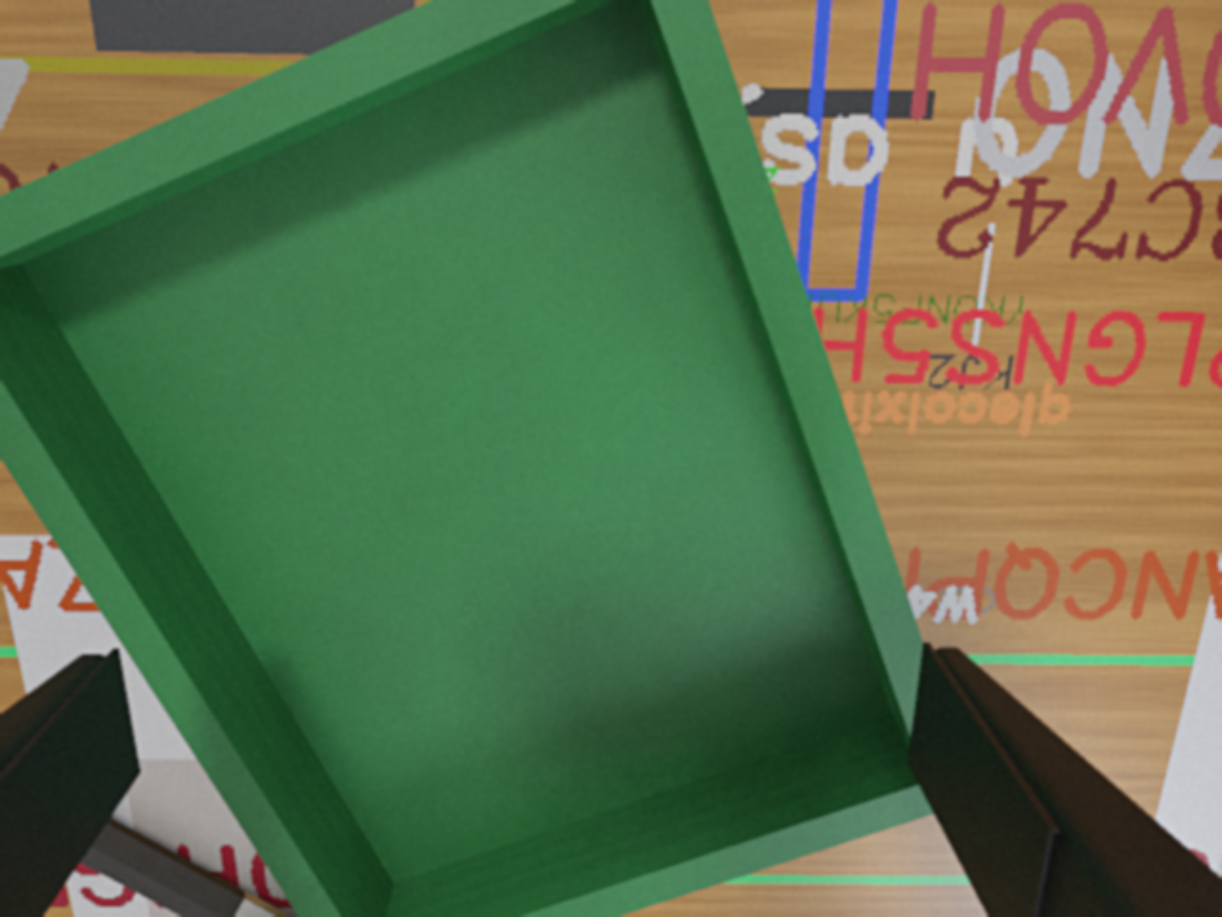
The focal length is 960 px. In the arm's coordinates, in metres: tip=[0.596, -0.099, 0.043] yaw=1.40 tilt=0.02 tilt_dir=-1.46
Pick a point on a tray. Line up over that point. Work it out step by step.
Tray: pixel (470, 467)
Where the gripper would land: (544, 574)
Error right in the picture ≈ -0.010 m
Error up in the picture ≈ 0.016 m
Picture right, in the arm's axes = (cos(yaw), sin(yaw)) = (cos(1.40), sin(1.40)) = (0.170, 0.985)
Picture up, in the arm's axes = (-sin(yaw), cos(yaw)) = (-0.985, 0.170)
Move = error right × picture right + error up × picture up = -0.010 × (0.170, 0.985) + 0.016 × (-0.985, 0.170) = (-0.017, -0.007) m
New position = tip + move = (0.596, -0.099) + (-0.017, -0.007) = (0.579, -0.106) m
Length of the move = √((-0.017)² + (-0.007)²) = 0.018 m
Lined up before moving (within 0.02 m)? 0.018 < 0.02, so yes
